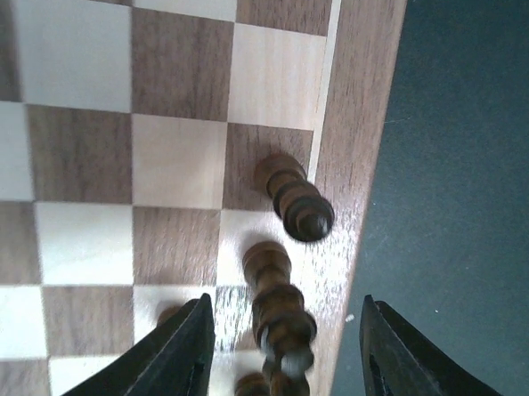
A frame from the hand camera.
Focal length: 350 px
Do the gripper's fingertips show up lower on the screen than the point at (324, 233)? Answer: yes
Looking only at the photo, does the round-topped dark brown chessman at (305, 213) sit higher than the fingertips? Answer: yes
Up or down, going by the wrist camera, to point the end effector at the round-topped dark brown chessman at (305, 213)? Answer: up
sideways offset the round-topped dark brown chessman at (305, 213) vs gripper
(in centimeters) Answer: right: 0.4 centimeters
